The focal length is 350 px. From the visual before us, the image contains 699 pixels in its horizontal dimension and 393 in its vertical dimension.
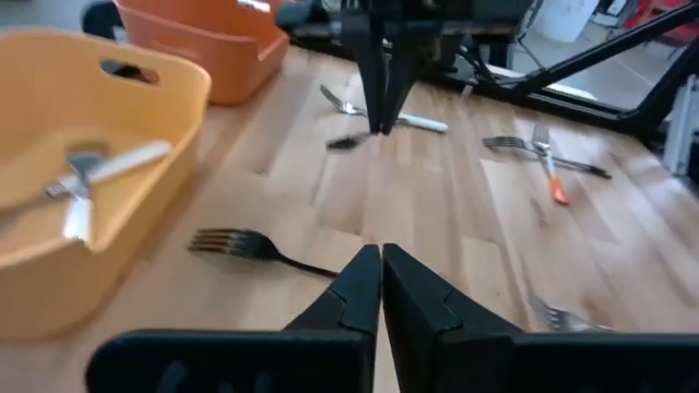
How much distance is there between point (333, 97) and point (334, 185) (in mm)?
175

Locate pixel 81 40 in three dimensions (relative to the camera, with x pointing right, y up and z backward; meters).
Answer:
(-0.204, 0.120, -0.264)

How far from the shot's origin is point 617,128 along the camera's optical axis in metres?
0.59

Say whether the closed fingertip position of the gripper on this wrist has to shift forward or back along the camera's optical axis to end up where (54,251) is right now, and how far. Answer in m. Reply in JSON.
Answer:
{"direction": "forward", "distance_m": 0.033}

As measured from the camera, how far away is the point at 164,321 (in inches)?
8.09

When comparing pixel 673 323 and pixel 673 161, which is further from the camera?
pixel 673 161

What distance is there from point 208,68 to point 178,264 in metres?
0.21

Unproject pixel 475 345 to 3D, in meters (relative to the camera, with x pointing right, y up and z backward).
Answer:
(0.016, -0.019, -0.047)

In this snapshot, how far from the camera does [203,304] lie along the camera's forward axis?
0.718 feet

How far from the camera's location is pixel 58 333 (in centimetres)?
18.8

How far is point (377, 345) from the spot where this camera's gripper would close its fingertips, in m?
0.14

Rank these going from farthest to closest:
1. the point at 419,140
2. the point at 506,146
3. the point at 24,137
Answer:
the point at 506,146, the point at 419,140, the point at 24,137

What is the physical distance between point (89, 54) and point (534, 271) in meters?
0.40

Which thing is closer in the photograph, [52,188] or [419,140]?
[52,188]

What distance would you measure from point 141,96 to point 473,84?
471mm

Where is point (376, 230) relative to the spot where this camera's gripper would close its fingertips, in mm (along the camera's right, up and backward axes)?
(10, -7, -190)

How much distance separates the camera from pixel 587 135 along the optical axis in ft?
1.84

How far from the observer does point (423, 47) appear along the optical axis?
258mm

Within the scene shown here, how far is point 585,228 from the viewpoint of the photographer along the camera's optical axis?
14.54 inches

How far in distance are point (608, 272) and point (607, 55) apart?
14.96 inches

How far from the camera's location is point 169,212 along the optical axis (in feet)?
0.87

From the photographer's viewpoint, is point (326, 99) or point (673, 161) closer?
point (326, 99)

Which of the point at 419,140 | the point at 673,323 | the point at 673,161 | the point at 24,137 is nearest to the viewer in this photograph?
the point at 24,137

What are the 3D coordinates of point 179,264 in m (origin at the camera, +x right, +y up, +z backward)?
(-0.115, -0.043, -0.234)

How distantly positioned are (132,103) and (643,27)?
658mm

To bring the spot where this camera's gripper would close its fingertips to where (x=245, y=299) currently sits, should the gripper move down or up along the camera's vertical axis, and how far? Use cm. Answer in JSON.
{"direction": "down", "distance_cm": 4.5}

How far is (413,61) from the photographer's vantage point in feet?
0.88
